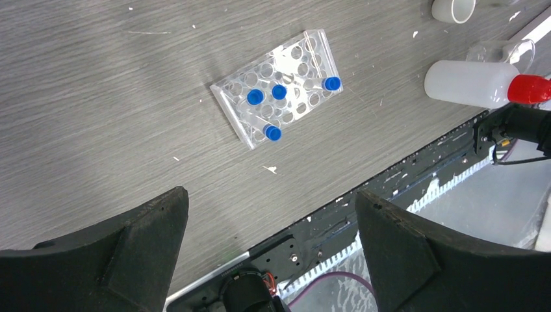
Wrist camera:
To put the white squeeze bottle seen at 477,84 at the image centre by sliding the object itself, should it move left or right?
Left.
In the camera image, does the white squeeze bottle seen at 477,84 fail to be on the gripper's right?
No.
